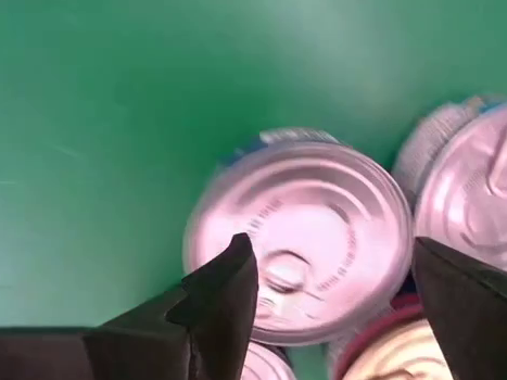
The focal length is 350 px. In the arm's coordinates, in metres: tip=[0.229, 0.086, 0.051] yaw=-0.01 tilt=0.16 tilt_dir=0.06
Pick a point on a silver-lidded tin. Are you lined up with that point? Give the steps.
Silver-lidded tin: pixel (303, 230)
Spot straight below the gripper: (325, 219)
Error right in the picture ≈ -0.009 m
Error up in the picture ≈ -0.004 m
Picture right, in the arm's axes = (cos(yaw), sin(yaw)) = (cos(-0.01), sin(-0.01)) = (1.000, -0.010)
Picture up, in the arm's axes = (-sin(yaw), cos(yaw)) = (0.010, 1.000)
Move = error right × picture right + error up × picture up = -0.009 × (1.000, -0.010) + (-0.004) × (0.010, 1.000) = (-0.009, -0.004) m
Goal = tip + move = (0.229, 0.086) + (-0.009, -0.004) = (0.220, 0.082) m
Distance to move = √((-0.009)² + (-0.004)²) = 0.010 m
Lined up (within 0.02 m)? 0.010 < 0.02, so yes
